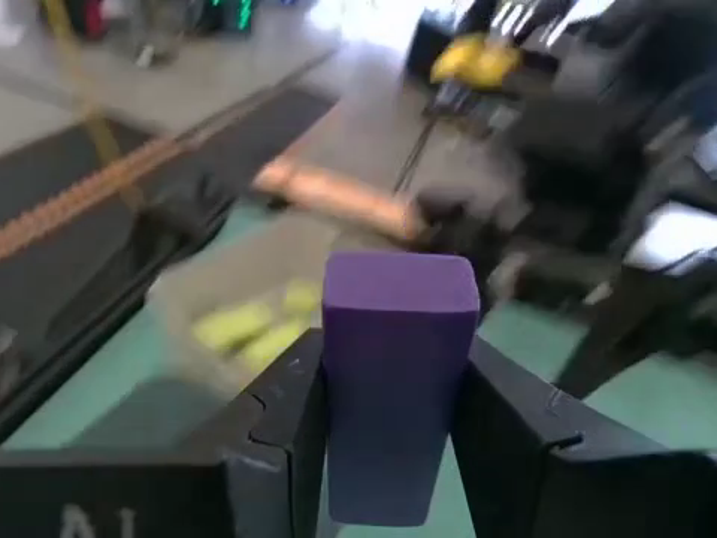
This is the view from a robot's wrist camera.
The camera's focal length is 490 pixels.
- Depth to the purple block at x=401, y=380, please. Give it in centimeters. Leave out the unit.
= 9.1
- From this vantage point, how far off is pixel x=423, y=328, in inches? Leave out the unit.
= 3.3
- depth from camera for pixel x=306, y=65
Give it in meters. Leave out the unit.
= 3.911
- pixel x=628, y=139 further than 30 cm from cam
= no
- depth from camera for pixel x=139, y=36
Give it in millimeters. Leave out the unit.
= 3508
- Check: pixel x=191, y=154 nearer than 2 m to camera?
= no
